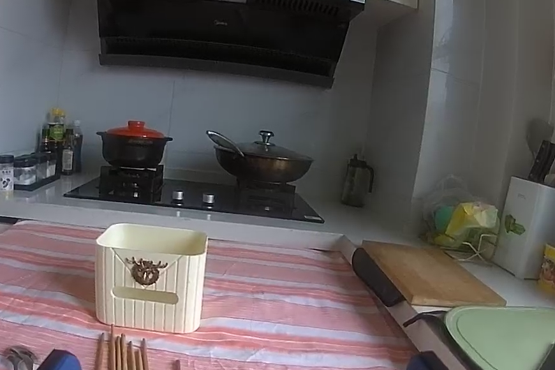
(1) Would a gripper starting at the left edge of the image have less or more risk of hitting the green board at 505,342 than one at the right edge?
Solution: Less.
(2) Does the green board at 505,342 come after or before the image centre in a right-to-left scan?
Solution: Before.
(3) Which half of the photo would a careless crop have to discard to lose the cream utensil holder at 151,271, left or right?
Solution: Left.
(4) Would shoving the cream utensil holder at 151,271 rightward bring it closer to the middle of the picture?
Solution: Yes.
